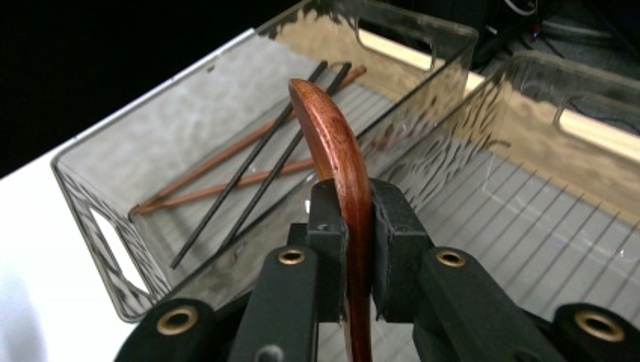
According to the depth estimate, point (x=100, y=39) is 37.9 cm from the camera.
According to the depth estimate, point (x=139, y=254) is 22.9 cm from the camera.
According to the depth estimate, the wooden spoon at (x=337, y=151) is 8.6 cm from the camera.
